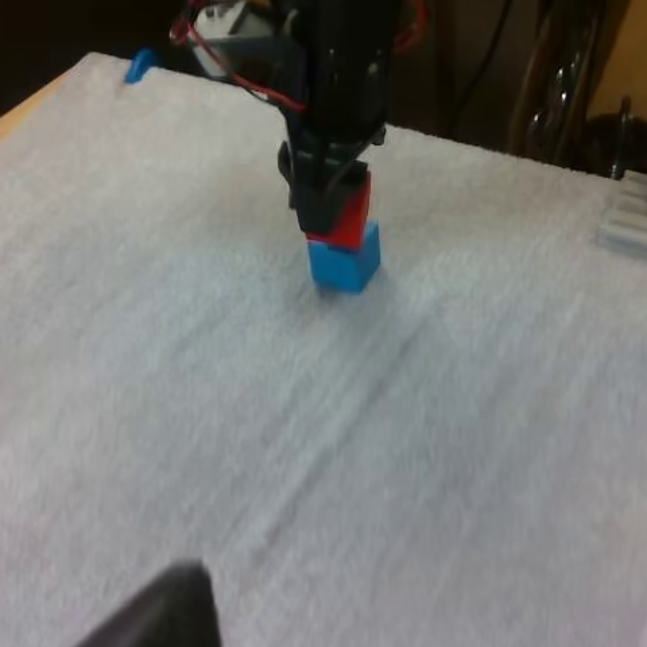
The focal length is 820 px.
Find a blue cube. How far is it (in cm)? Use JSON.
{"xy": [343, 270], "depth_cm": 58.9}
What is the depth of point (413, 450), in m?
0.50
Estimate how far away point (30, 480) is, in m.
0.51
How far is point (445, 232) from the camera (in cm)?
62.8
